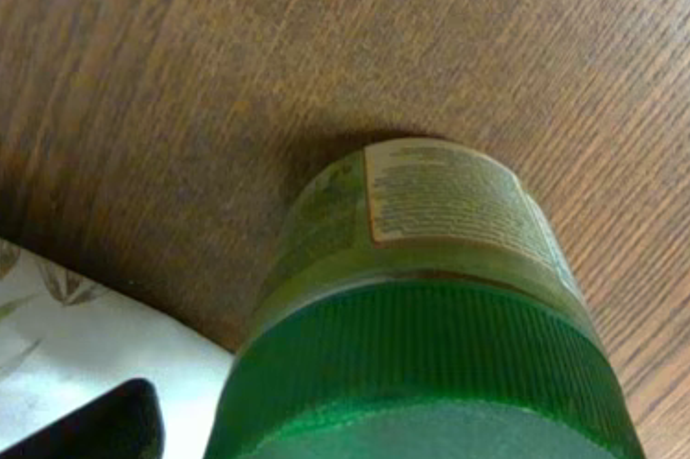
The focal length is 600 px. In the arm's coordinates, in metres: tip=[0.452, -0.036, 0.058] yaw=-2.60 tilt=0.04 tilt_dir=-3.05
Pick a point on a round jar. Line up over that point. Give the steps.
Round jar: pixel (438, 207)
Where the gripper would land: (427, 414)
Gap right in the picture: about 0.004 m
Gap up in the picture: about 0.023 m
Picture right, in the arm's axes = (cos(yaw), sin(yaw)) = (cos(-2.60), sin(-2.60)) = (-0.857, -0.516)
Picture up, in the arm's axes = (-sin(yaw), cos(yaw)) = (0.516, -0.857)
Move = gap right * picture right + gap up * picture up = 0.004 * (-0.857, -0.516) + 0.023 * (0.516, -0.857) = (0.008, -0.022) m
New position = tip + move = (0.452, -0.036) + (0.008, -0.022) = (0.460, -0.058) m
Distance to move = sqrt(0.008^2 + (-0.022)^2) = 0.023 m
Already lined up (within 0.02 m)? 0.023 >= 0.02, so no
